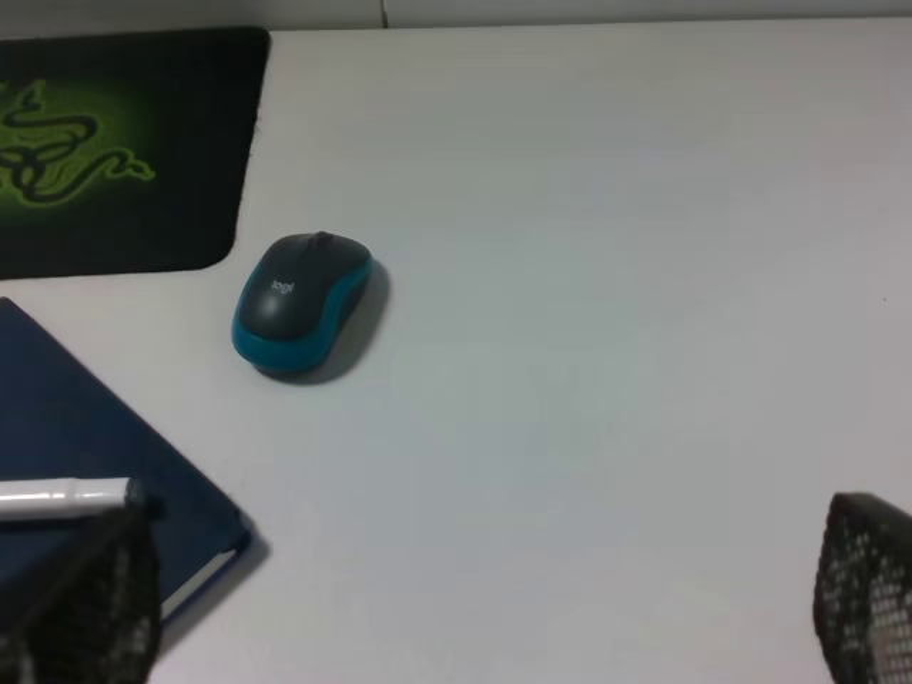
[request] Sweeping the mouse away from the notebook means moving it which way in the image, right or left?
[reply] right
[request] Suppose the robot spins its wrist half a turn around the camera's viewing axis. Would the mouse then appear left or right of the notebook?
[reply] left
